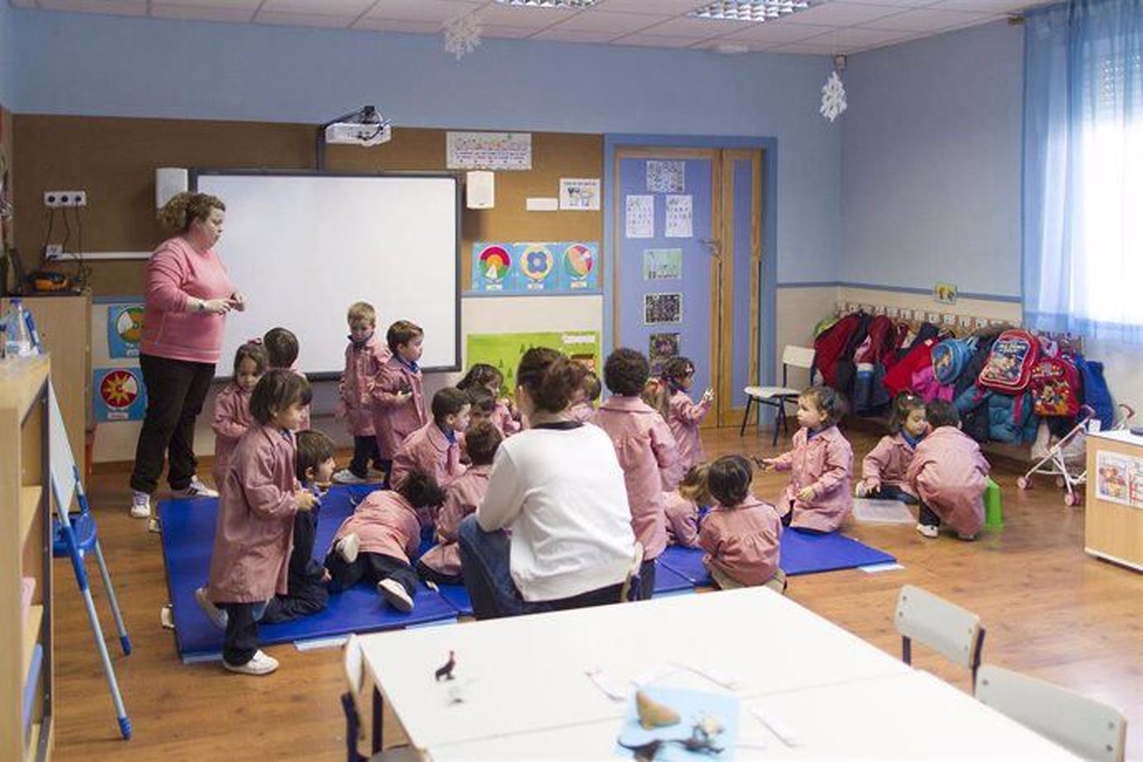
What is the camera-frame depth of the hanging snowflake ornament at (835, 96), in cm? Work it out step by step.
Edge pixels: (837, 72), (829, 121)
Actual size parallel to the image plane ≈ 26.0 cm
Size in pixels = √((837 − 829)² + (121 − 72)²) = 50 px
Focal length ≈ 1270 px
Distance from the camera = focal length × actual size ÷ size in pixels = 1270 × 26.0 ÷ 50 = 660.4 cm
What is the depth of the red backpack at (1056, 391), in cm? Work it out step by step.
Edge pixels: (1055, 356), (1055, 417)
Actual size parallel to the image plane ≈ 33.6 cm
Size in pixels = 417 − 356 = 61 px
Distance from the camera = focal length × actual size ÷ size in pixels = 1270 × 33.6 ÷ 61 = 699.5 cm
